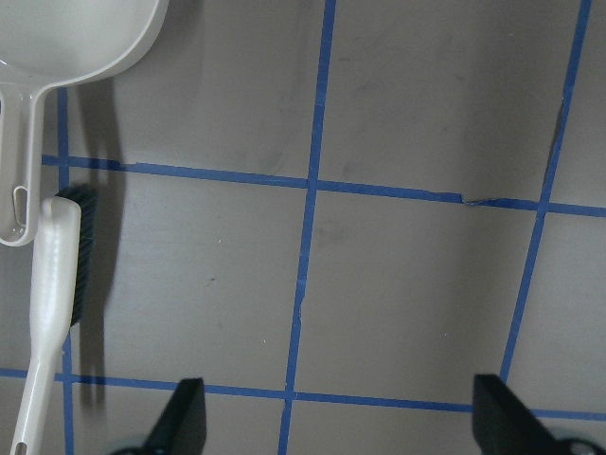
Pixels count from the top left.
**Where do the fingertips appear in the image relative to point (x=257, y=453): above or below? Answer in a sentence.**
In the image, the fingertips are above point (x=257, y=453).

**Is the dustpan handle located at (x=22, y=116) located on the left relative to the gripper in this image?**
Yes

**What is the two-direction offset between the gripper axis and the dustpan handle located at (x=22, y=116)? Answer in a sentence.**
It's 240 mm left and 127 mm up in the gripper's frame.

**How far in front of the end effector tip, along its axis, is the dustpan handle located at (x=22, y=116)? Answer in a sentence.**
The fingertips would draw level with the dustpan handle located at (x=22, y=116) after a forward move of 201 mm.

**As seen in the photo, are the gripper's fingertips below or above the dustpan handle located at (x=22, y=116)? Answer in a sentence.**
The gripper's fingertips appear below the dustpan handle located at (x=22, y=116) in the photo.

